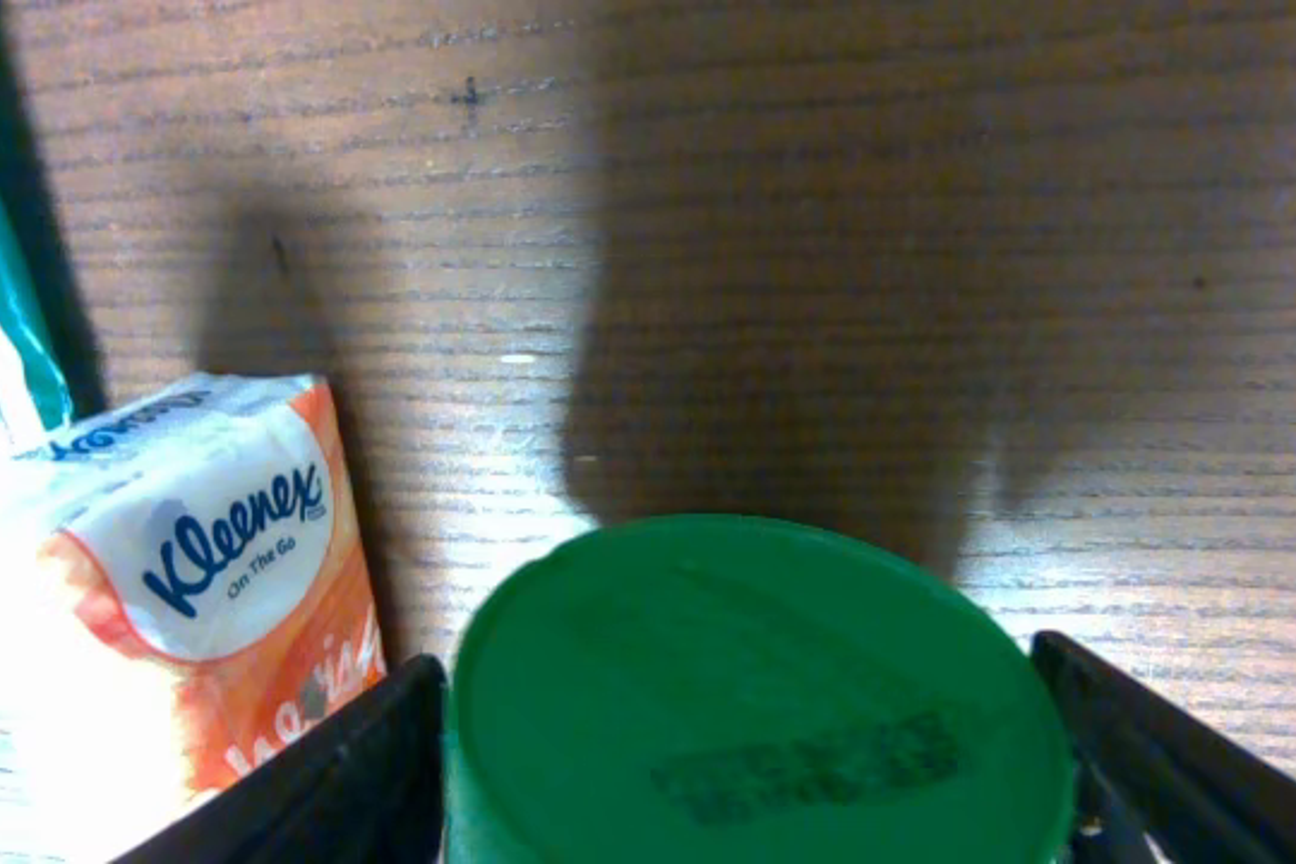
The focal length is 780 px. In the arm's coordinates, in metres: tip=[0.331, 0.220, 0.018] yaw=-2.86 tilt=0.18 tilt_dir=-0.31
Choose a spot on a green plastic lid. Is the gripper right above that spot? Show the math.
Green plastic lid: pixel (740, 697)
Where the gripper would land: (747, 592)
Gap right in the image ~ 0.004 m
Gap up in the image ~ 0.015 m, after correcting for the viewing angle (in raw pixels, the point is below the landing spot)
Image right, in the arm's axes = (cos(yaw), sin(yaw)) = (cos(-2.86), sin(-2.86)) = (-0.961, -0.278)
Image up, in the arm's axes = (-sin(yaw), cos(yaw)) = (0.278, -0.961)
Move = gap right * image right + gap up * image up = 0.004 * (-0.961, -0.278) + 0.015 * (0.278, -0.961) = (0.000, -0.016) m
New position = tip + move = (0.331, 0.220) + (0.000, -0.016) = (0.331, 0.204) m
Distance to move = sqrt(0.000**2 + (-0.016)**2) = 0.016 m
Lined up (within 0.02 m)? 0.016 < 0.02, so yes
